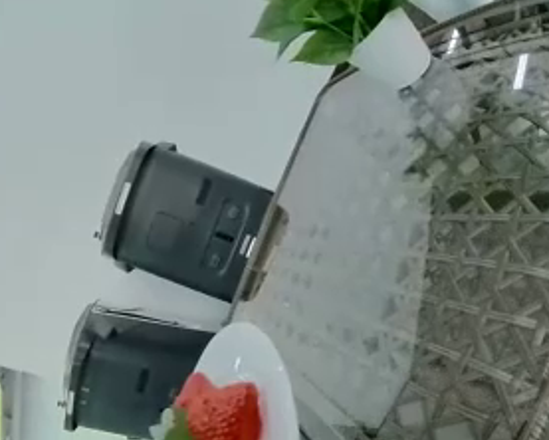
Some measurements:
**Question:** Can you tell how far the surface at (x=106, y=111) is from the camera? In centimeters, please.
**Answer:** 166.2

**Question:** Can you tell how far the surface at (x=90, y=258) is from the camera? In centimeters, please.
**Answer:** 168.4

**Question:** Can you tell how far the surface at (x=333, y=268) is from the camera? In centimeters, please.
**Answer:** 40.4

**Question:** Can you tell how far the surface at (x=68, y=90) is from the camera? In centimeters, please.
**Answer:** 160.5

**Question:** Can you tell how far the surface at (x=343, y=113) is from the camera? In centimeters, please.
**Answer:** 58.8

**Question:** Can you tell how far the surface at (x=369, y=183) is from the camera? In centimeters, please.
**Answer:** 42.3

